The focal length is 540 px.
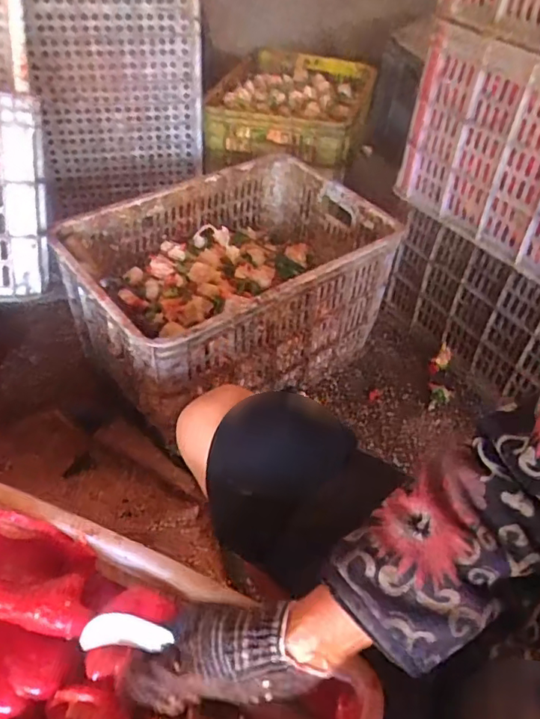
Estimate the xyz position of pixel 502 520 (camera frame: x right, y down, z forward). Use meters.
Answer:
(0.154, 0.107, 0.359)

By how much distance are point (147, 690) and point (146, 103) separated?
1.064 meters

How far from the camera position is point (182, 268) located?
100.1cm

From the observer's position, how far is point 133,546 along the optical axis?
1.672ft

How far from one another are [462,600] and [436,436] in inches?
26.47

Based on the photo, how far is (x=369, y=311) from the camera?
3.464 feet

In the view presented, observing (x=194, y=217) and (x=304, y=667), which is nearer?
(x=304, y=667)

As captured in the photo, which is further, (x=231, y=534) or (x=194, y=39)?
(x=194, y=39)

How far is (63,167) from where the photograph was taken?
1.177m

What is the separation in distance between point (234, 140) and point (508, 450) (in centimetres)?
108.1

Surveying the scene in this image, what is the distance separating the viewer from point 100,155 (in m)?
1.163

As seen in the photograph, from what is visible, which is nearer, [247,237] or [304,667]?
[304,667]

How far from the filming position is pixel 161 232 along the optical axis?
103.4cm

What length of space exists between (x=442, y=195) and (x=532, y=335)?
28.5 cm

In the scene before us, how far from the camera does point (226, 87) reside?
4.359 feet

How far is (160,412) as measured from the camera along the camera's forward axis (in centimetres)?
85.4

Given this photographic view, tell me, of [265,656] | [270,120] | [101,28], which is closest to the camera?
[265,656]

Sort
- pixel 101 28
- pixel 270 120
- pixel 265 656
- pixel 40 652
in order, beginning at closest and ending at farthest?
pixel 265 656, pixel 40 652, pixel 101 28, pixel 270 120

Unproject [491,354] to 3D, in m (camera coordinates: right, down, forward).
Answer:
(0.412, -0.009, 1.006)

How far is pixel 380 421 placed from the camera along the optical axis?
1.011 m

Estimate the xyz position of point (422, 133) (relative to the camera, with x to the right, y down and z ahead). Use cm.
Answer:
(25.3, -37.5, 89.7)

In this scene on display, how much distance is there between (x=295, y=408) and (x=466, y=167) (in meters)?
0.574

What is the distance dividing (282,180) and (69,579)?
844mm
